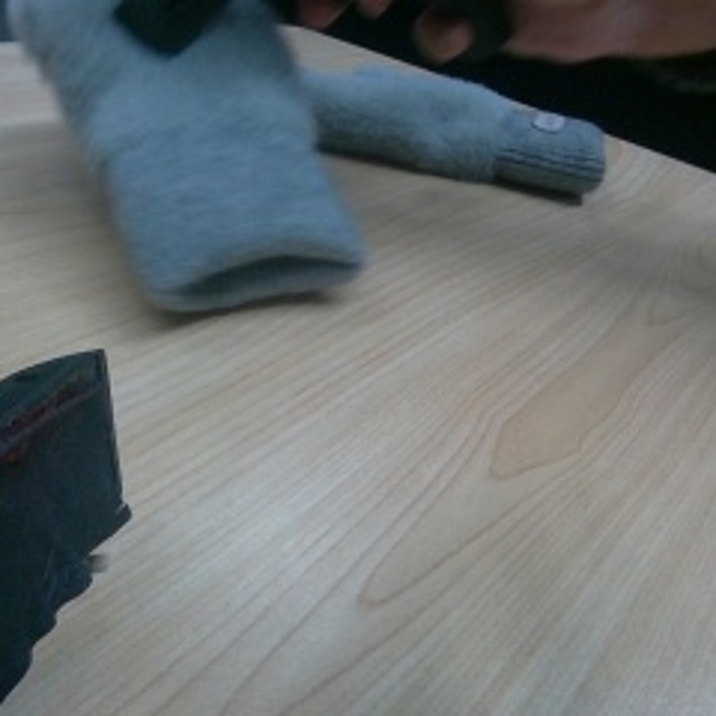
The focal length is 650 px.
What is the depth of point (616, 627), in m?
0.154
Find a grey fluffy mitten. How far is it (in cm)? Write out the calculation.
Position in the image: (195, 126)
Endpoints: (105, 178), (300, 81)
Span in pixels = sqrt((300 - 105)^2 + (178 - 81)^2) = 218 px
Actual span ≈ 8.4 cm
Distance from the camera = focal length * actual span / span in pixels = 650 * 8.4 / 218 = 25.0 cm
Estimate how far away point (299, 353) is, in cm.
22.5
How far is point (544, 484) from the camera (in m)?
0.190
